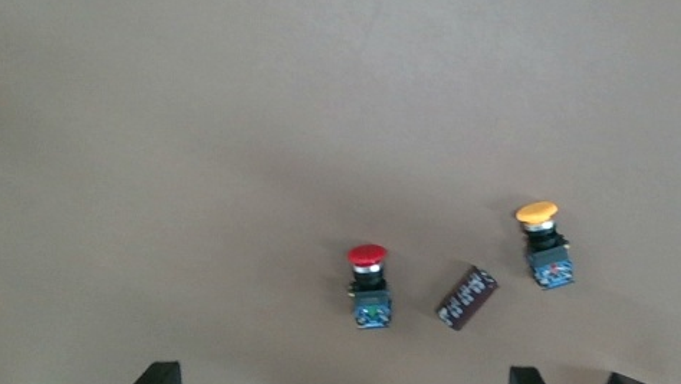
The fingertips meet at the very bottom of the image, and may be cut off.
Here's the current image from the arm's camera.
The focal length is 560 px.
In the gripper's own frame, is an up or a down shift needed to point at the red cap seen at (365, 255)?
Down

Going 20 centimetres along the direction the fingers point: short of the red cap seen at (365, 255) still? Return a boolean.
True

